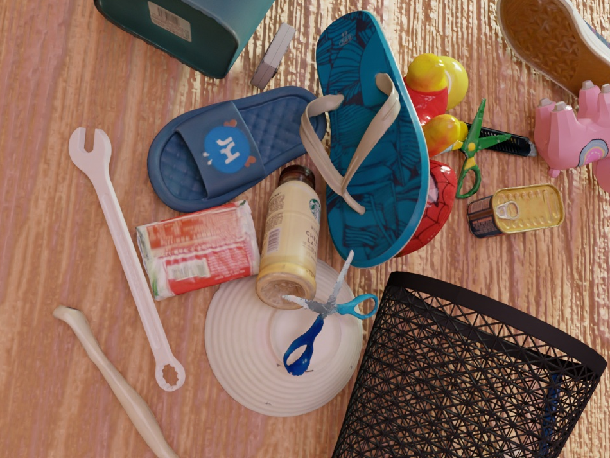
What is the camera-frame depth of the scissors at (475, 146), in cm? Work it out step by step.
Edges: (483, 99), (458, 198)
Physical size across the view ≈ 12.5 cm
Size in pixels = √((483 - 458)² + (198 - 99)²) = 102 px
Focal length ≈ 590 px
Depth = focal length · physical size / size in pixels = 590 · 12.5 / 102 = 72.3 cm
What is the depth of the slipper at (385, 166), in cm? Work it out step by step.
Edges: (362, 10), (382, 264)
Physical size across the view ≈ 25.8 cm
Size in pixels = √((382 - 362)² + (264 - 10)²) = 255 px
Depth = focal length · physical size / size in pixels = 590 · 25.8 / 255 = 59.7 cm
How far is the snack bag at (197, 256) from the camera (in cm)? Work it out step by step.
Edges: (143, 265), (256, 236)
Physical size across the view ≈ 11.8 cm
Size in pixels = √((256 - 143)² + (265 - 236)²) = 117 px
Depth = focal length · physical size / size in pixels = 590 · 11.8 / 117 = 59.5 cm
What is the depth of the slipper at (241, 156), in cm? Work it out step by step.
Edges: (148, 173), (299, 131)
Physical size across the view ≈ 16.6 cm
Size in pixels = √((299 - 148)² + (173 - 131)²) = 157 px
Depth = focal length · physical size / size in pixels = 590 · 16.6 / 157 = 62.4 cm
